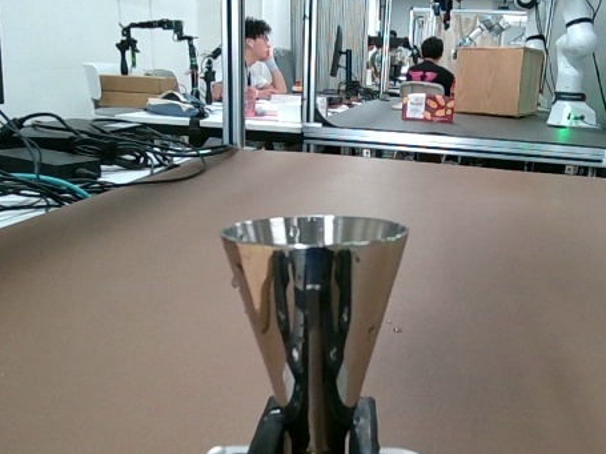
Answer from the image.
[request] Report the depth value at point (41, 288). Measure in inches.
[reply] 18.2in
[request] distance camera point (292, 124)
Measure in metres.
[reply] 1.878m
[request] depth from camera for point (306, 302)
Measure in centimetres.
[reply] 10.7cm
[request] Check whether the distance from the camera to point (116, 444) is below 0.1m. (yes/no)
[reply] no
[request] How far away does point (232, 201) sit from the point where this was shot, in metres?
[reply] 0.762m
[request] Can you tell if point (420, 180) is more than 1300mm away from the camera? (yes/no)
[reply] no
